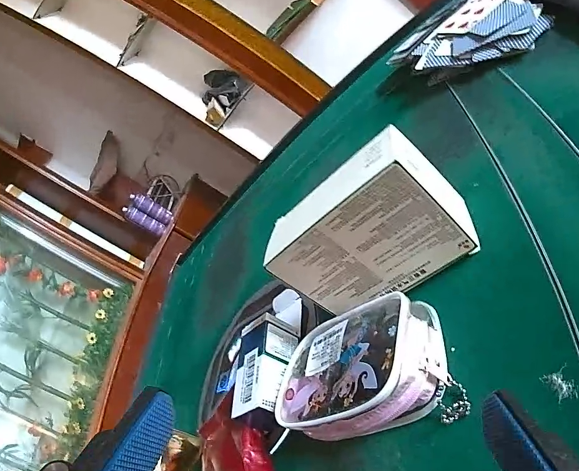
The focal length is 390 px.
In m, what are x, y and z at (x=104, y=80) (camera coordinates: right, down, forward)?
(-0.874, -0.743, 1.551)

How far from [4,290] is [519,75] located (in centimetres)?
160.1

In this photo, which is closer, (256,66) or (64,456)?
(64,456)

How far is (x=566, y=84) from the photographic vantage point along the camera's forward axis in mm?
192

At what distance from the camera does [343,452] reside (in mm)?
194

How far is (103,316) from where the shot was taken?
1.365 meters

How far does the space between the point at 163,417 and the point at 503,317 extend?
153 mm

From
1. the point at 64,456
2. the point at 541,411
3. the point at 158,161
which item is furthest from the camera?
the point at 158,161

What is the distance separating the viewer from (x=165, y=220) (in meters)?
1.665

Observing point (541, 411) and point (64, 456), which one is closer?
point (541, 411)

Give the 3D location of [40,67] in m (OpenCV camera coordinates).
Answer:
(-1.237, -0.857, 1.465)

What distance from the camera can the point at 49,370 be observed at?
1117 mm

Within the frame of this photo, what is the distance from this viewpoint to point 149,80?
1390 mm

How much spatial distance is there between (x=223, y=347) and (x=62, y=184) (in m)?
1.513

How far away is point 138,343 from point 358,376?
4.442ft

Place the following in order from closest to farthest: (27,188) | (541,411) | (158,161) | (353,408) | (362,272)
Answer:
(541,411) < (353,408) < (362,272) < (27,188) < (158,161)

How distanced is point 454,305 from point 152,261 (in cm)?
155.2

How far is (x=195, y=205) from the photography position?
5.817ft

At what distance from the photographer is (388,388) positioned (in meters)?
0.148

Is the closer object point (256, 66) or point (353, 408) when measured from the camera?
point (353, 408)

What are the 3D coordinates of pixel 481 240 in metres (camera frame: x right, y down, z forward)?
(0.107, 0.001, 0.197)

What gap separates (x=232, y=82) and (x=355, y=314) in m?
1.441

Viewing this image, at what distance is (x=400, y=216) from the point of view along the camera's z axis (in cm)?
18.9
